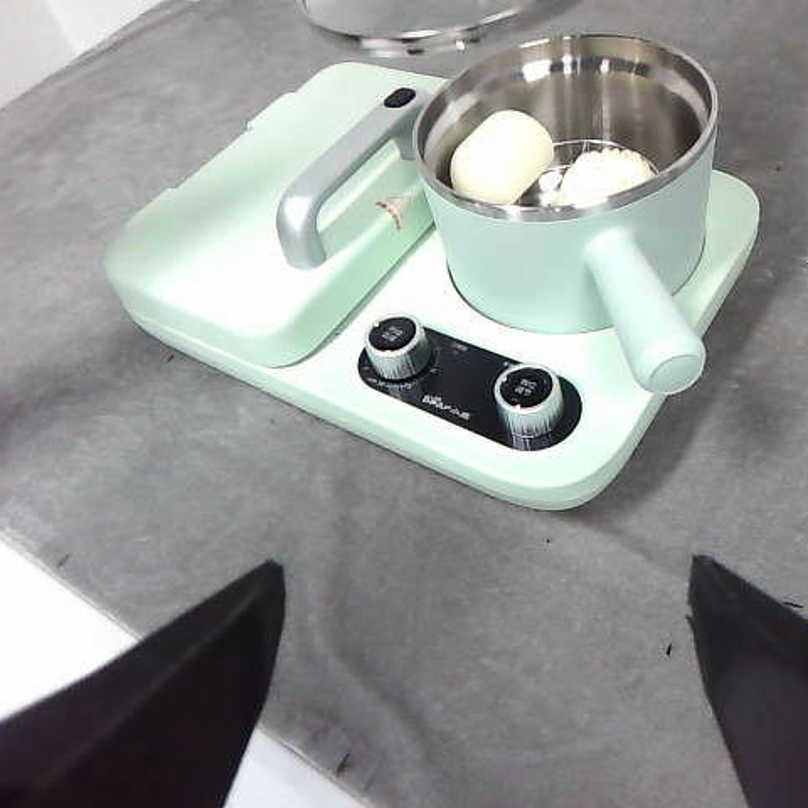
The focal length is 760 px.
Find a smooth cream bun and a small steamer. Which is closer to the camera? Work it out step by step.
Smooth cream bun: pixel (502, 157), depth: about 41.8 cm
Small steamer: pixel (564, 253), depth: about 36.9 cm
Compare the depths: 36.9 < 41.8
Closer: small steamer
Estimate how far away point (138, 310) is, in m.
0.48
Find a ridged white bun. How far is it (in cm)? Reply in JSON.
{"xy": [606, 174], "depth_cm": 39.6}
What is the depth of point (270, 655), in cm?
11.6
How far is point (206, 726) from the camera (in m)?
0.10
